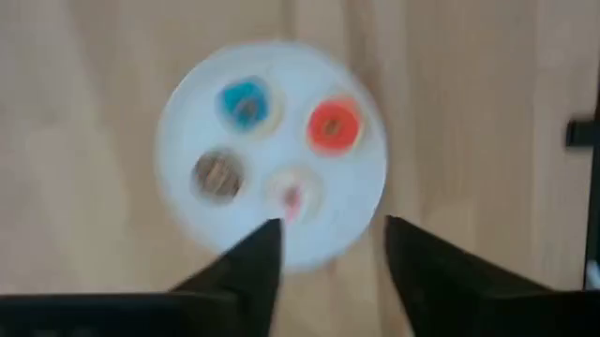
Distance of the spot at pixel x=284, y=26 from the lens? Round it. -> 24 centimetres
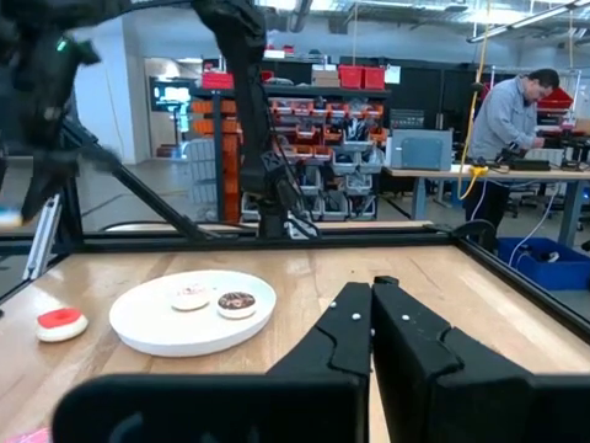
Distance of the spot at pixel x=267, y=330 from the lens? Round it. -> 48 centimetres
